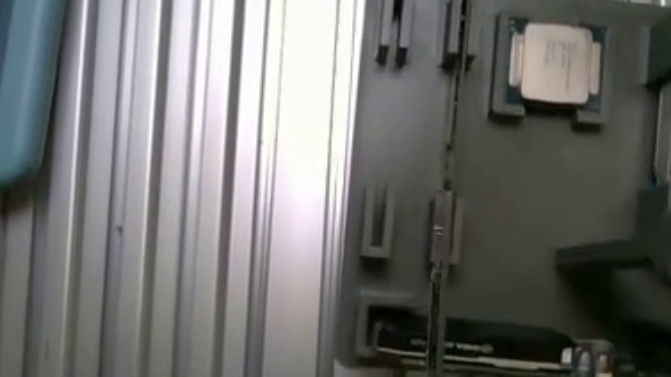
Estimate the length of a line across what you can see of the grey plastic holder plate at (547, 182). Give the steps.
Actual size ≈ 16.1 cm
Edge pixels: (350, 167), (635, 198)
Size in the image = sqrt((635 - 350)^2 + (198 - 167)^2) = 287 px
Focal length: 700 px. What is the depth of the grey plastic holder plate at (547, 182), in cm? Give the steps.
Distance from the camera = focal length * actual size / size in the image = 700 * 16.1 / 287 = 39.3 cm
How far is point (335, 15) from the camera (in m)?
0.392
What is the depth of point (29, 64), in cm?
34.5
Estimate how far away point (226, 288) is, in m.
0.385
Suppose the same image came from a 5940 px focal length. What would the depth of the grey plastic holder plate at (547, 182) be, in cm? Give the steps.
Distance from the camera = focal length * actual size / size in the image = 5940 * 16.1 / 287 = 333.2 cm
